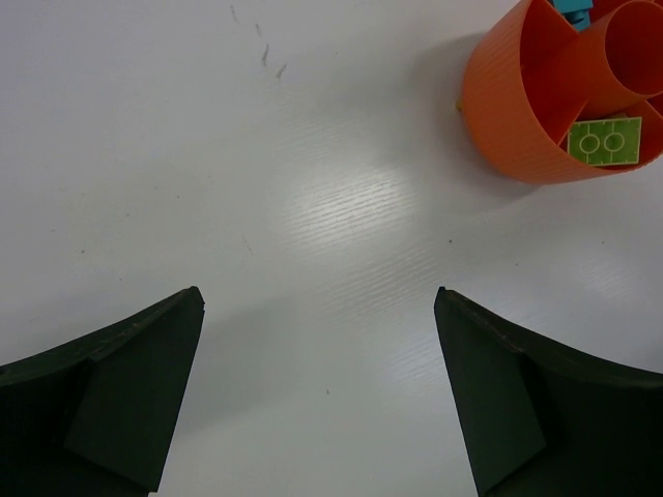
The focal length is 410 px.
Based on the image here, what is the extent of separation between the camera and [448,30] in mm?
354

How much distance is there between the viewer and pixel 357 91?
0.336 metres

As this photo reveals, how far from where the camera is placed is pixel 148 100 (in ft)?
0.987

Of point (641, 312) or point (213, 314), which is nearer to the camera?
point (213, 314)

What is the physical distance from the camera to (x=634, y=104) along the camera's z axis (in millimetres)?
269

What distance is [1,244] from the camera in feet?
0.916

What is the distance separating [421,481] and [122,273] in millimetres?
297

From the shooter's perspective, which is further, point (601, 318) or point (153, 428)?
point (601, 318)

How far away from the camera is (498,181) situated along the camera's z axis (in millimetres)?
364

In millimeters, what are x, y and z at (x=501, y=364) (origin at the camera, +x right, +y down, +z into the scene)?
(38, 26, 92)

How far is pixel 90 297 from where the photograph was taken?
0.955ft

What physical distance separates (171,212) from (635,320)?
440mm

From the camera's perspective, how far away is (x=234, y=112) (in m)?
0.314

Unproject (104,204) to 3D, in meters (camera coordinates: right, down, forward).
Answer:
(-0.169, -0.033, 0.294)

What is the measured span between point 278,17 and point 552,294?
13.44 inches

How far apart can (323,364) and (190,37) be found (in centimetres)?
27.5

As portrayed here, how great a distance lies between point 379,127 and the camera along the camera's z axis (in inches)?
13.39

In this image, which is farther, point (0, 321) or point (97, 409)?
point (0, 321)

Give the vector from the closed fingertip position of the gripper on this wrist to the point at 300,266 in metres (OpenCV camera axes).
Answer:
(-0.021, -0.005, 0.176)

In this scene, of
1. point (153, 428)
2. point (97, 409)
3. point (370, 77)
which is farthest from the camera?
point (370, 77)

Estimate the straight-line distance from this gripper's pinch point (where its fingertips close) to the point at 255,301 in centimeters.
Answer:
17.8

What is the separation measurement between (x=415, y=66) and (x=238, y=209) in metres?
0.194

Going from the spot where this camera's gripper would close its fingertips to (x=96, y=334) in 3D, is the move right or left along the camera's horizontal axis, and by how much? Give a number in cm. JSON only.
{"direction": "left", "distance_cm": 5.3}

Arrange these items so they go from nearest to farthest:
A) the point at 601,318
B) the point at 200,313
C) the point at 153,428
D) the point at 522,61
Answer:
the point at 153,428
the point at 200,313
the point at 522,61
the point at 601,318

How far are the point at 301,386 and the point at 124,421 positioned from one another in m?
0.239

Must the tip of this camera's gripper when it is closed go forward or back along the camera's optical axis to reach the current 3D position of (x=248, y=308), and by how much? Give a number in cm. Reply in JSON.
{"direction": "forward", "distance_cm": 16.6}

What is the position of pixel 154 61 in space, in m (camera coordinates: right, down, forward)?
(-0.135, -0.141, 0.302)
